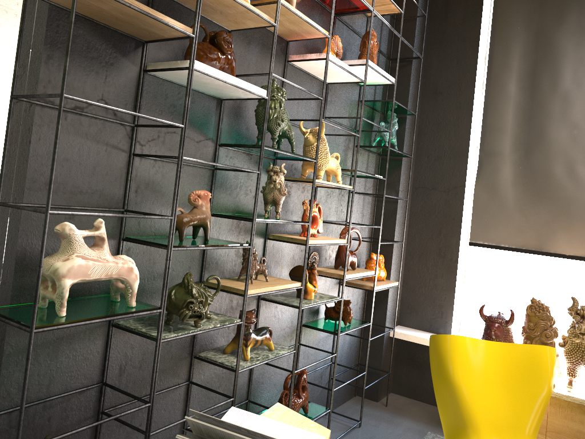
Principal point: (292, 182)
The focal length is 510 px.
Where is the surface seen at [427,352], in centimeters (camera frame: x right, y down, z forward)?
(109, 137, 409)

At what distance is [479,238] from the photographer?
13.0 feet

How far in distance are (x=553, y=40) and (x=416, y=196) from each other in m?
1.56

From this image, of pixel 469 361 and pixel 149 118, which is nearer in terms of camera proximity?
pixel 149 118

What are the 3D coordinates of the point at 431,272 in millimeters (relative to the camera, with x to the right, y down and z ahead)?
(1133, 732, 4133)

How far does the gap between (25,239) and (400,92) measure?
314cm

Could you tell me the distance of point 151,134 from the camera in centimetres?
208

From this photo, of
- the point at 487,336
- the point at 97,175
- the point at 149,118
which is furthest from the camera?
the point at 487,336

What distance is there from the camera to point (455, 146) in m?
4.13

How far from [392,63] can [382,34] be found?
0.28m

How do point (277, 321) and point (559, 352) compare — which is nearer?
point (277, 321)

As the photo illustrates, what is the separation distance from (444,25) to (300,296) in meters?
2.79

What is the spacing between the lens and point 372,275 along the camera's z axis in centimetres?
347

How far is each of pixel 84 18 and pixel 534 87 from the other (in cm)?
329

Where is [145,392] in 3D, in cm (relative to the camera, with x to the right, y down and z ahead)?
(-63, 89, 215)

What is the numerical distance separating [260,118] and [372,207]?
72.6 inches

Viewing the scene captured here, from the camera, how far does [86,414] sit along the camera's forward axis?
191 cm

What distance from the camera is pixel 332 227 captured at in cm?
350

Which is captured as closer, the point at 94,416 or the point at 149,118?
the point at 149,118

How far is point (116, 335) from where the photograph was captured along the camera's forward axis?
2.00 metres

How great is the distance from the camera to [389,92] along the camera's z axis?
4.15m

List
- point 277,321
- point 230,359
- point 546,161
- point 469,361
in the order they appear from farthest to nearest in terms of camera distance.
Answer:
point 546,161
point 277,321
point 469,361
point 230,359

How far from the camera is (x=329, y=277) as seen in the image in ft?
10.3
